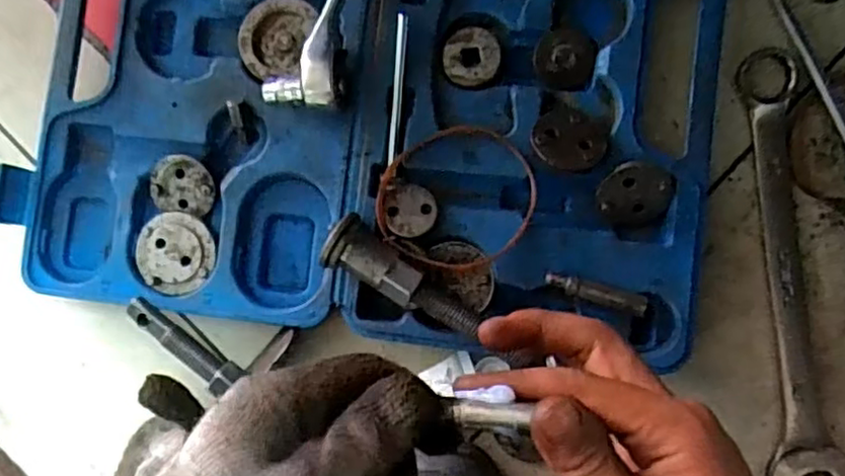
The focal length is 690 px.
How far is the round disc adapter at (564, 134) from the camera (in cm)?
38.0
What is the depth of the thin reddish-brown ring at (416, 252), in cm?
38.6
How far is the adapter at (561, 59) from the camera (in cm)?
39.9
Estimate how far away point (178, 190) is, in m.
0.423
